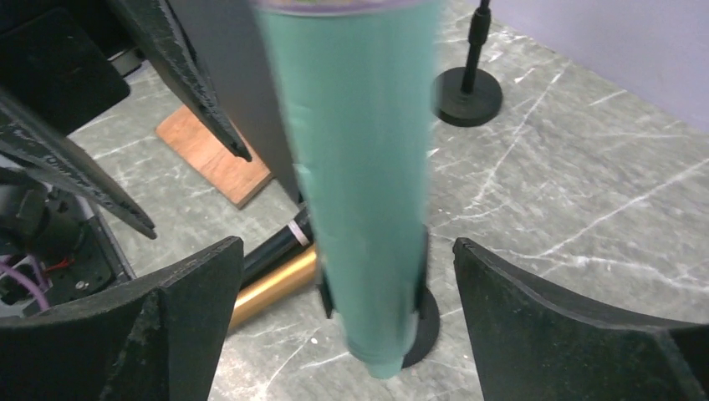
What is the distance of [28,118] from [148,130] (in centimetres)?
53.5

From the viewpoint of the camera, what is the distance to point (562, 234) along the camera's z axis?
1.471 feet

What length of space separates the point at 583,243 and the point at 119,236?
623 millimetres

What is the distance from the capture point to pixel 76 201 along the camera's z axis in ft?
1.75

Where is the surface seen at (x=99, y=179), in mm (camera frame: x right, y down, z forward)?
(-100, -8, 137)

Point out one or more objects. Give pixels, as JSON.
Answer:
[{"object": "microphone", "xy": [359, 183]}]

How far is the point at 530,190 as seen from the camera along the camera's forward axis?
48.0 centimetres

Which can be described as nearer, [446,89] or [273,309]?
[273,309]

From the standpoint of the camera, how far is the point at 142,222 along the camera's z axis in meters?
0.14

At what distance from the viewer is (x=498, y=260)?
11.2cm

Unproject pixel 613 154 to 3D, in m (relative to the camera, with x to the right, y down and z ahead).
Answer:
(0.344, -0.061, 0.491)

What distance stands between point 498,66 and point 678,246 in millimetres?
350

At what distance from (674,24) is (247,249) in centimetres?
61.2

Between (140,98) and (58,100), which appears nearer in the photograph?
(58,100)

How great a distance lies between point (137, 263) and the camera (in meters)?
0.49

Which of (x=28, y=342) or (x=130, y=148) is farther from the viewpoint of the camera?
(x=130, y=148)

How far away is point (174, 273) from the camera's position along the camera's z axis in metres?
0.10

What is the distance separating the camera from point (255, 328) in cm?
43.5
